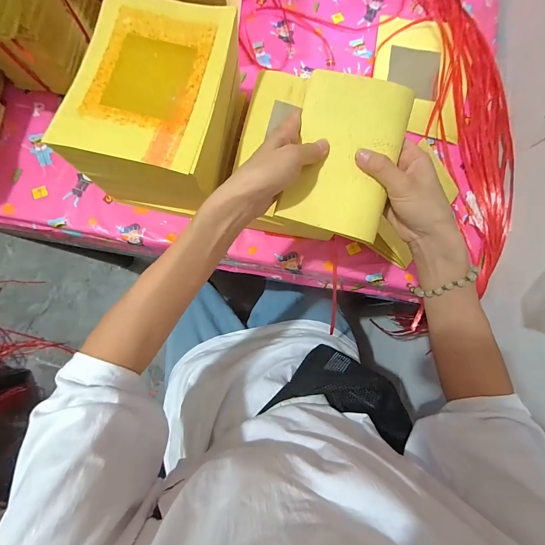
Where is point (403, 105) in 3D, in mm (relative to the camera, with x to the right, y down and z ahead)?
(131, -167, 278)

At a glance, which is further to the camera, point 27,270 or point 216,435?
point 27,270

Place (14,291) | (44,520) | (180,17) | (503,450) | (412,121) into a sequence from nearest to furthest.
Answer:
(44,520)
(503,450)
(180,17)
(412,121)
(14,291)

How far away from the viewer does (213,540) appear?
0.190m

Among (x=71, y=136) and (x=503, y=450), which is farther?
(x=71, y=136)

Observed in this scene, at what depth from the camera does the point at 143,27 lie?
1.125 feet

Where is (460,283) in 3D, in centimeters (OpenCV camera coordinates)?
(19.2, 1.1, 28.4)

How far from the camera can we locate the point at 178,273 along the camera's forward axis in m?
0.260

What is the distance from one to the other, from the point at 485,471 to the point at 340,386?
0.642ft

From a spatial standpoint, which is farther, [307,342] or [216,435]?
[307,342]

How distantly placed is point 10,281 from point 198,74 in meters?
1.254

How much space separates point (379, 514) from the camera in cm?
21.8

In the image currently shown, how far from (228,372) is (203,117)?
0.386 meters

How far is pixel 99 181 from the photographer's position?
1.225 ft

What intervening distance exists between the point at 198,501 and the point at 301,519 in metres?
0.085

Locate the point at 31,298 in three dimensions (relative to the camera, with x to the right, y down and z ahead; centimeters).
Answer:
(-97.9, 10.5, 112.9)

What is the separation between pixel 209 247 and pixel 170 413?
376 millimetres

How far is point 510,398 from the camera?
312 mm

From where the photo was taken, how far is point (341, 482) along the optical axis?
0.805 feet

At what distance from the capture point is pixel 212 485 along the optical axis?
0.800ft

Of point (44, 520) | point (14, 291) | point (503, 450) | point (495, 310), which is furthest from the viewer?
point (14, 291)

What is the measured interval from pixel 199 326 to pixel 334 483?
0.411 meters

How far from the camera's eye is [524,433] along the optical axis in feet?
0.920
